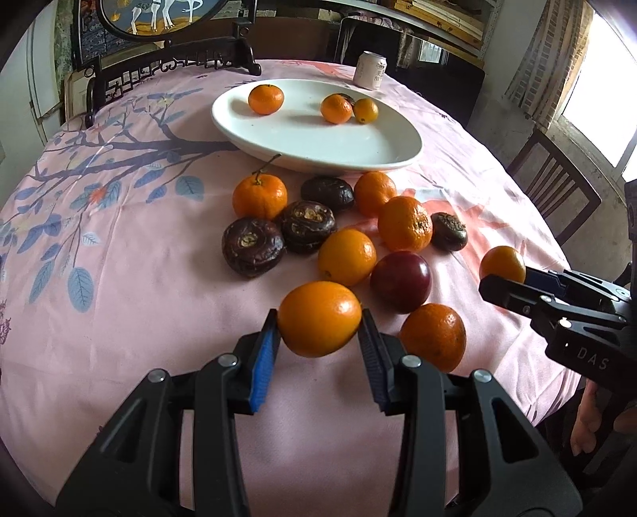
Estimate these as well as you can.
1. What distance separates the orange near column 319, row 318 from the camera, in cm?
10.0 cm
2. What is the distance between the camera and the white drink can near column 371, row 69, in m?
0.421 m
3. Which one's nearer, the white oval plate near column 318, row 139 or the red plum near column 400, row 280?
The red plum
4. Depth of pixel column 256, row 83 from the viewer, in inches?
11.3 in
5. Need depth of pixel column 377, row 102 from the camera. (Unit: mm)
321 mm
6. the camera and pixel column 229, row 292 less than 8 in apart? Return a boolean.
True
